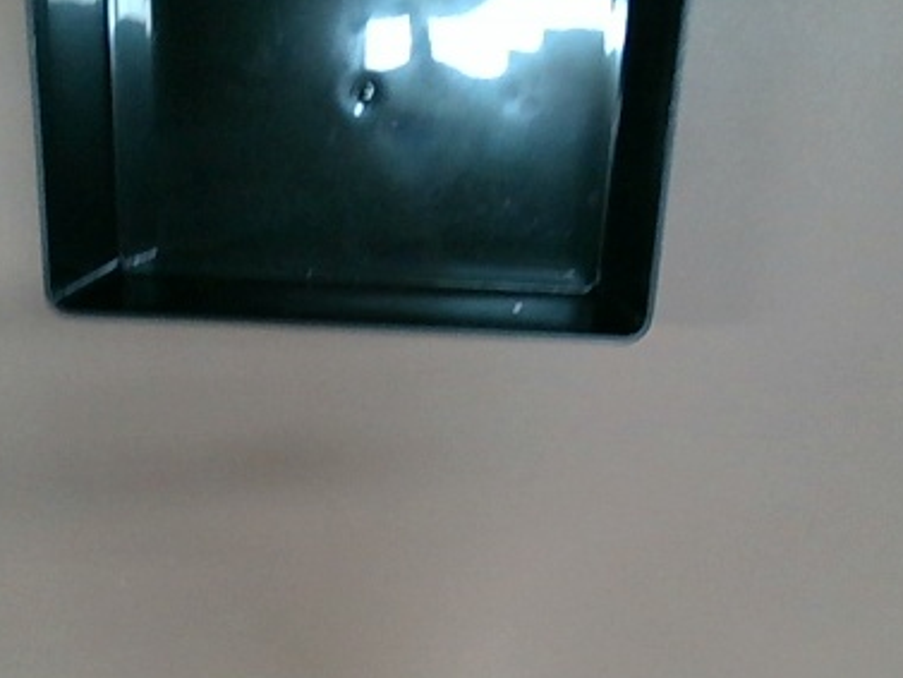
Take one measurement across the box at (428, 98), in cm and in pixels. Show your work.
True size ≈ 32.9 cm
Edges: (34, 98), (674, 98)
Size in the image = 674 - 34 = 640 px
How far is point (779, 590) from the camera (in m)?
0.644
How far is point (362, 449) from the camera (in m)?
0.620
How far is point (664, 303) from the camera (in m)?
0.585
